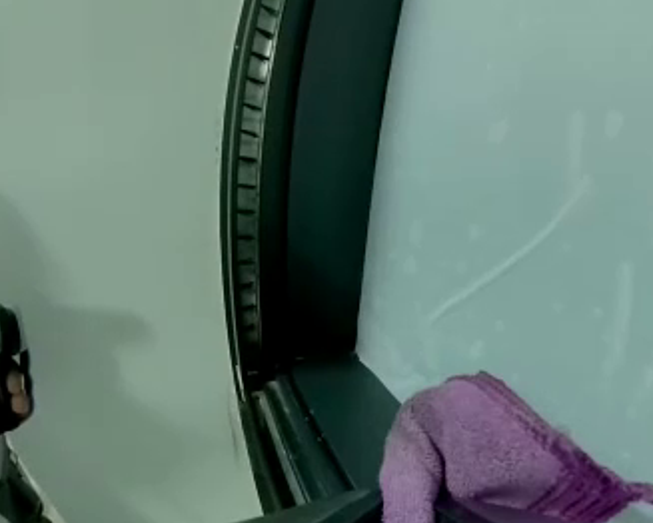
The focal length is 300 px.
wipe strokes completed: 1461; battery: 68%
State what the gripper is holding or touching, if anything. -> It appears to be holding a purple cloth.
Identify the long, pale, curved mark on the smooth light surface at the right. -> It looks like a streak or smear on the surface.
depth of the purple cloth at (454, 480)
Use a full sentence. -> From the viewpoint of this photo, the purple cloth at (454, 480) is 7.7 cm away.
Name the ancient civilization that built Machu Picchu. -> The Inca
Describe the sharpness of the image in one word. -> Soft
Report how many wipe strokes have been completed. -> 1461 wipe strokes have been completed.
